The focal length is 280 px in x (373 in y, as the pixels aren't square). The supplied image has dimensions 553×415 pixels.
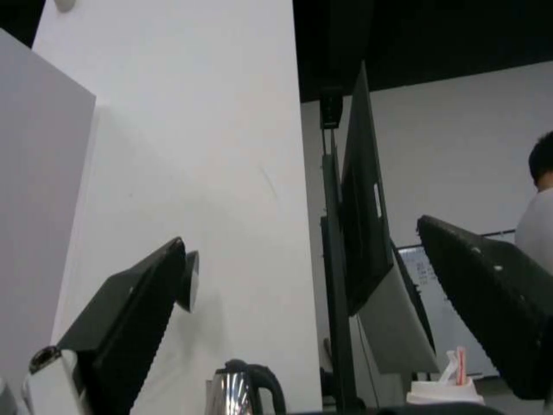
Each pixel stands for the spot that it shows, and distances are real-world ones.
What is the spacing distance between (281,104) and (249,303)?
50.6 cm

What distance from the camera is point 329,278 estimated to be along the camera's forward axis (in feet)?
3.14

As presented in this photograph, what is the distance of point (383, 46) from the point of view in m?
2.86

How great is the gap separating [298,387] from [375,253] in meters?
0.35

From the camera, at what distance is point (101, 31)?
1170mm

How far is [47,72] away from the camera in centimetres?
90.3

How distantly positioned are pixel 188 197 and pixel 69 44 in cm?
82.1

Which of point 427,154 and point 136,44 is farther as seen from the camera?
point 427,154

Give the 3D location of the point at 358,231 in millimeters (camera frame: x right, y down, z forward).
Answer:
(278, 51, 937)

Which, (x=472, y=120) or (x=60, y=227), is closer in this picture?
(x=60, y=227)

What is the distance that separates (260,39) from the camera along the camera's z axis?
3.413 feet

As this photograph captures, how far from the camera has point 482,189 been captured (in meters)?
2.72

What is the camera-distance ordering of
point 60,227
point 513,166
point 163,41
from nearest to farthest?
point 60,227
point 163,41
point 513,166

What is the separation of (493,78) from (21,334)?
4.07m

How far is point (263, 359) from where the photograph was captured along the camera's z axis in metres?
0.77

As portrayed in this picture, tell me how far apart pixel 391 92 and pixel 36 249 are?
10.755ft

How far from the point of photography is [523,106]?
2891mm

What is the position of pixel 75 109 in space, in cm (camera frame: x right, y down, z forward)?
(-71.1, -27.2, 97.7)

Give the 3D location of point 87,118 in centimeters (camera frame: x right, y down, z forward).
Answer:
(-69.7, -25.9, 102.1)

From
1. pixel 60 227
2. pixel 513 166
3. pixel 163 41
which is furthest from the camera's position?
pixel 513 166

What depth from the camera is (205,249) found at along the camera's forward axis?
33.97 inches

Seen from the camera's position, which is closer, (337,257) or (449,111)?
(337,257)

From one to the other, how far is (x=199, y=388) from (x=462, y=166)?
301.9 centimetres
